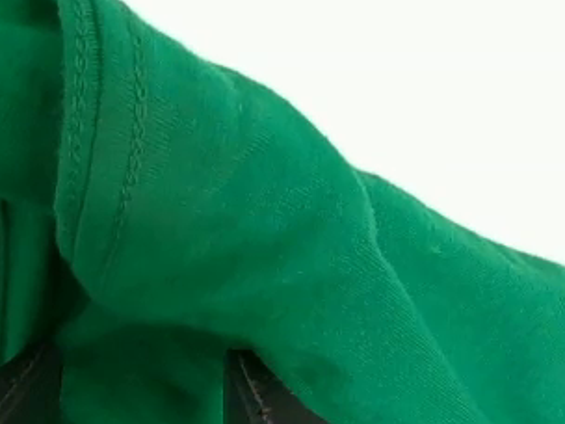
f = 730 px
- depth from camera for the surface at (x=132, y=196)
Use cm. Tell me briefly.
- The estimated depth of the surface at (x=132, y=196) from the camera is 12.6 cm.
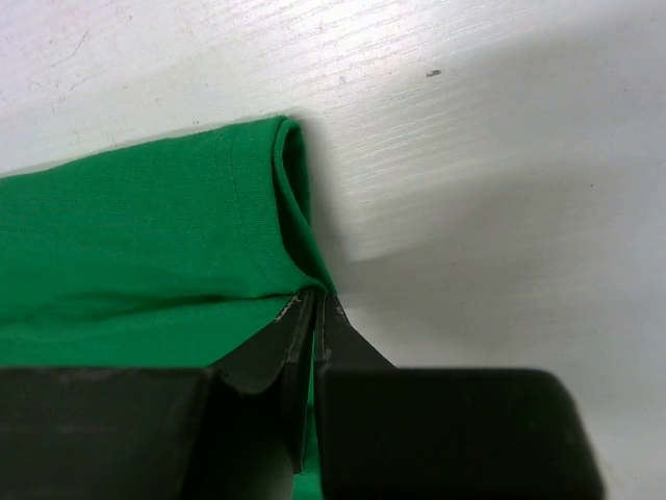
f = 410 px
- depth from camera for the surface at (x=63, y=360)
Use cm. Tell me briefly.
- The estimated depth of the surface at (x=63, y=360) from the camera is 22.0 cm.
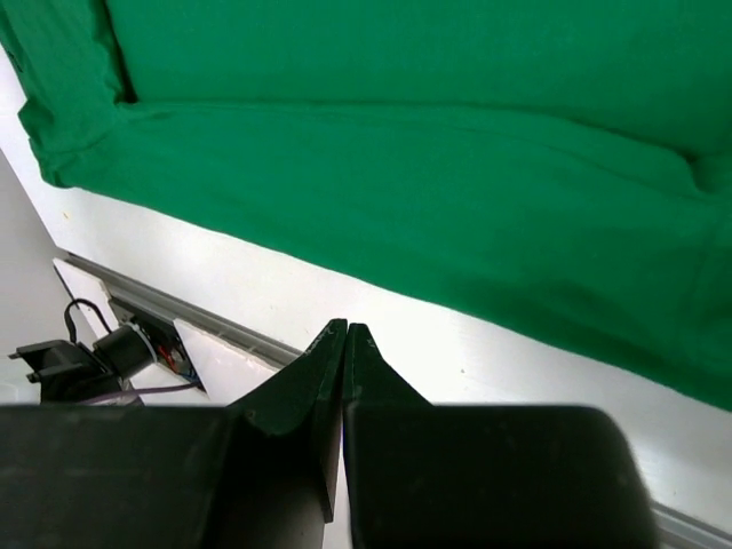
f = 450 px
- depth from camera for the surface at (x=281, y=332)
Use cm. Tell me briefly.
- The estimated depth of the surface at (x=281, y=332) from the camera is 36.8 cm.
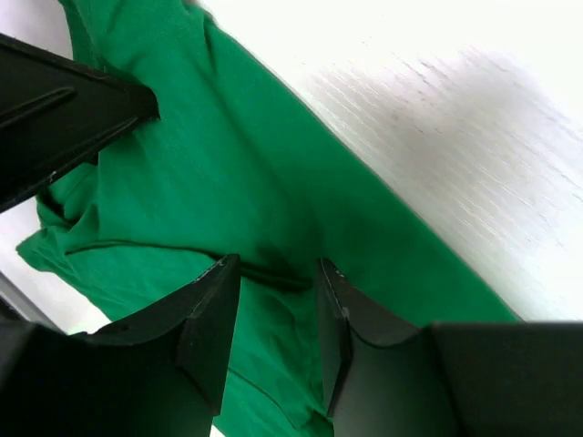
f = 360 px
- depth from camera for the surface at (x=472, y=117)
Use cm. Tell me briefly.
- The estimated depth of the surface at (x=472, y=117) from the camera is 11.8 cm.
